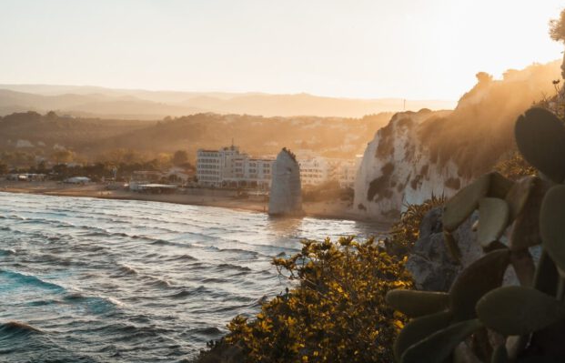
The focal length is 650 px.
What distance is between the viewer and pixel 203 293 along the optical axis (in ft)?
114

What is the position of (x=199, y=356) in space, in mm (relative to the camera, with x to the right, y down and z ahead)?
(-2782, 5871, 21959)

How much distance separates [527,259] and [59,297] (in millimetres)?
31386

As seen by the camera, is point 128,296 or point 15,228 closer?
point 128,296

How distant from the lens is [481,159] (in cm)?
4730

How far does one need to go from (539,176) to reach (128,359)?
2060 cm

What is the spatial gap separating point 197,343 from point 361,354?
17.2 meters

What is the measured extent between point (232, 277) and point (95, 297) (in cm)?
869

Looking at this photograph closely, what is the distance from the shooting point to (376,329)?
9.62 metres

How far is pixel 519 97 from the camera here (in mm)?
50045

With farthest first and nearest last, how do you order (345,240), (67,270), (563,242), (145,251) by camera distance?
(145,251) → (67,270) → (345,240) → (563,242)

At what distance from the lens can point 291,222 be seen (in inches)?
2850

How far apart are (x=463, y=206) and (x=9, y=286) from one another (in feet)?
115

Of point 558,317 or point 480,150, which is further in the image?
point 480,150

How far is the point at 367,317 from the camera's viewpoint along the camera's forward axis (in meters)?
9.30

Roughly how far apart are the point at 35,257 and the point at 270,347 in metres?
40.9

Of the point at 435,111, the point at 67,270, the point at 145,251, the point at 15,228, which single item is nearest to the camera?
the point at 67,270

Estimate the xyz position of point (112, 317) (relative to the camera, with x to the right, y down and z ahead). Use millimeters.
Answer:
(-7630, 6121, 29306)

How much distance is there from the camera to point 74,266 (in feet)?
139

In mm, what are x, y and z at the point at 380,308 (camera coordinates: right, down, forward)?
(1414, 1833, 9399)

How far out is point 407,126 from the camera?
70.2m

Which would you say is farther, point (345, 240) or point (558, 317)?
point (345, 240)

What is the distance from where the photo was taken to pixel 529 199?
16.8ft
